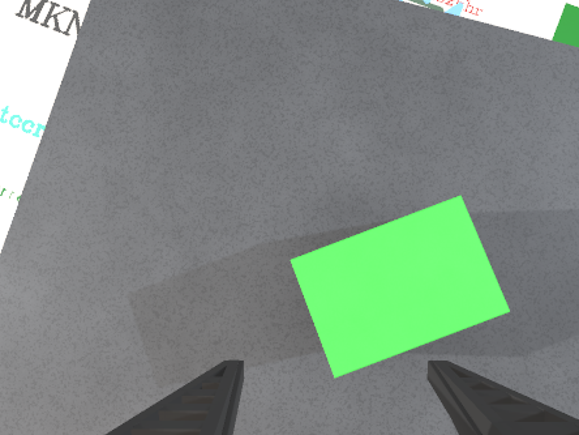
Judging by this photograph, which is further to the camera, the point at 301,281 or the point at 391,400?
the point at 391,400

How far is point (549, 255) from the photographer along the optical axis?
0.277m

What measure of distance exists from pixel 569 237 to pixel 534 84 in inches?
3.75

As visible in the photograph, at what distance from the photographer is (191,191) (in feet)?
0.939

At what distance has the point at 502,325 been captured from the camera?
273mm

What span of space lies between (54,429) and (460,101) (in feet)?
1.032

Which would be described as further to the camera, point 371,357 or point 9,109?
point 9,109

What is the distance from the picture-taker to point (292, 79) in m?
0.293

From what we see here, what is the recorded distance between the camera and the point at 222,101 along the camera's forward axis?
292 millimetres

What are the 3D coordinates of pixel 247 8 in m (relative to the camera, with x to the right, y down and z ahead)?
(-0.027, -0.133, 0.299)

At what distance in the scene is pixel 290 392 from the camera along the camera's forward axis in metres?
0.271

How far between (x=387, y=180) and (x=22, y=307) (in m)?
0.235

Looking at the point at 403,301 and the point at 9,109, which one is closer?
the point at 403,301

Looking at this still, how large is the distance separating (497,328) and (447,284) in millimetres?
92

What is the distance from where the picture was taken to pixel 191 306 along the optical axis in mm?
278

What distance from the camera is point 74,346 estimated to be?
27.7 centimetres

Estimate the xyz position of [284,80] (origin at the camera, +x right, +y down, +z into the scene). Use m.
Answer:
(-0.003, -0.086, 0.293)
